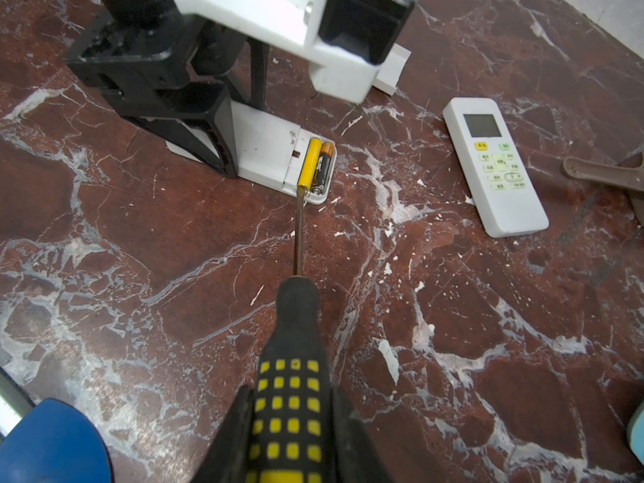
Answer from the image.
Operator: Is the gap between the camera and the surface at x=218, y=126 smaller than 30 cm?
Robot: Yes.
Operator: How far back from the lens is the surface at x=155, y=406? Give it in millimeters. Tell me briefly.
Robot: The estimated depth of the surface at x=155, y=406 from the camera is 148 mm.
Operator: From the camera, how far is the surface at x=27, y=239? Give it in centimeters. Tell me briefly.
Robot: In this image, the depth of the surface at x=27, y=239 is roughly 15.2 cm.
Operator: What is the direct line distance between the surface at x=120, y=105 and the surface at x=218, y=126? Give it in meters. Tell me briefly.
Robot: The Euclidean distance from the surface at x=120, y=105 to the surface at x=218, y=126 measures 0.052 m.
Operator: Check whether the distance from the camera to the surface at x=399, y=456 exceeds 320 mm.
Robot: No.
